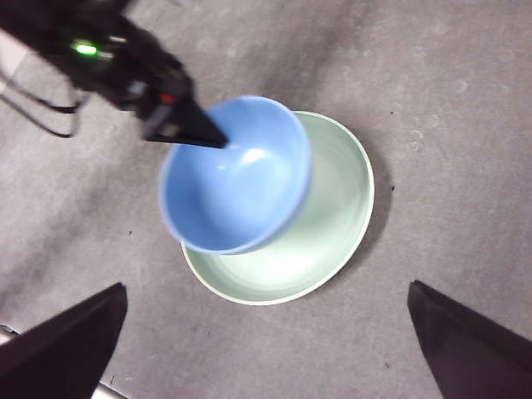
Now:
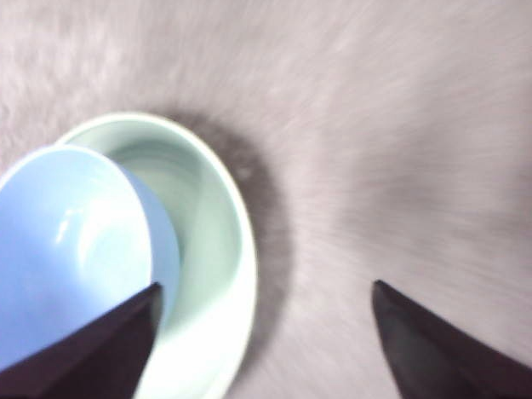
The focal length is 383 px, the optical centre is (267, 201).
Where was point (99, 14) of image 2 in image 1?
hidden
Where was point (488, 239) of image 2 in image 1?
[372, 140]
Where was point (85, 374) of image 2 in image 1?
on the gripper
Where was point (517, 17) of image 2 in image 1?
[381, 53]
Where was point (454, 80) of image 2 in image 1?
[356, 80]
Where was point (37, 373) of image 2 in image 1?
on the gripper
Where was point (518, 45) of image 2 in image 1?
[382, 63]
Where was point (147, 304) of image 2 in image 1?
on the gripper
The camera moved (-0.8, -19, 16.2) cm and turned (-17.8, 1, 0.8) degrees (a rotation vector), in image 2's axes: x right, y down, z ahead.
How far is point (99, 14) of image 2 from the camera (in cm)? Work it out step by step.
Match in image 1: hidden, so can't triangulate
Depth: about 29.7 cm
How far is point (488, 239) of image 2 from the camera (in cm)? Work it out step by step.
Match in image 1: (372, 140)
Lens distortion: small
Without the rotation = (372, 140) rotated by (17.8, -1, -0.8) degrees = (374, 6)
Disparity in y = 6 - 239 = -233 px
Pixels from centre = 6 - 201 = -195 px
Depth = (focal length * move down - pixels from centre * move ahead) / disparity = (383 * (-19) - (-195) * 16.2) / (-233) = (-7277 - (-3159)) / (-233) = -4118 / (-233) = 17.7 cm
